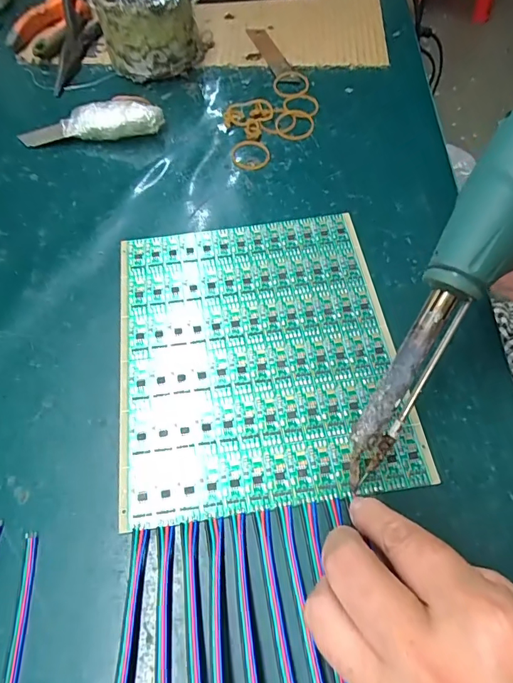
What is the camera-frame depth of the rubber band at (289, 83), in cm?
40.2
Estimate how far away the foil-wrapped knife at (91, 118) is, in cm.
37.0
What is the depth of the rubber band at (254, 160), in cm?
36.3
